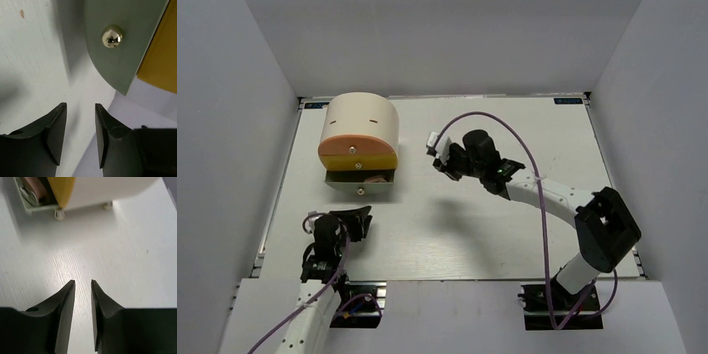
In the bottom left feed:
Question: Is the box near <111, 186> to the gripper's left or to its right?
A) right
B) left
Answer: A)

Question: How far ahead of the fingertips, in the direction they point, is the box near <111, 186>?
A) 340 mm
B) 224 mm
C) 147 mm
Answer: C)

